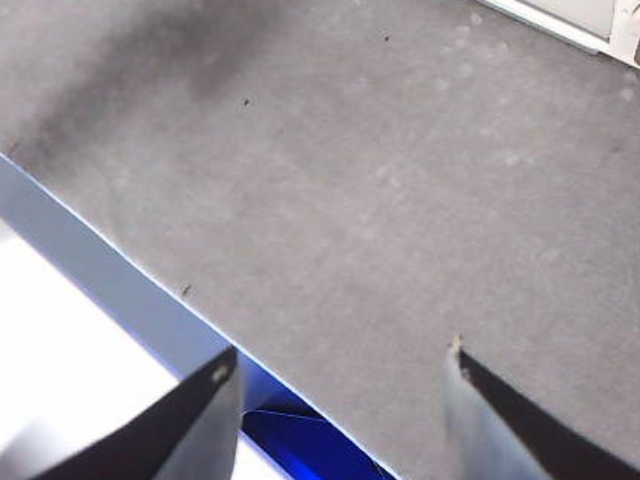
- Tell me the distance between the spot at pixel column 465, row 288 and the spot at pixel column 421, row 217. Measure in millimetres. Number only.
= 59
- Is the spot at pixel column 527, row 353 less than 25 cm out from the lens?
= No
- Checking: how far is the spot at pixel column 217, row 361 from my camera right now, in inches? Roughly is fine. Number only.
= 5
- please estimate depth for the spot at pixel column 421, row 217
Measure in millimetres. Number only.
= 470
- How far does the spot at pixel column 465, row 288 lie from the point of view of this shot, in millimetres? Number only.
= 445
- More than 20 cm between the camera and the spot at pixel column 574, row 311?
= Yes
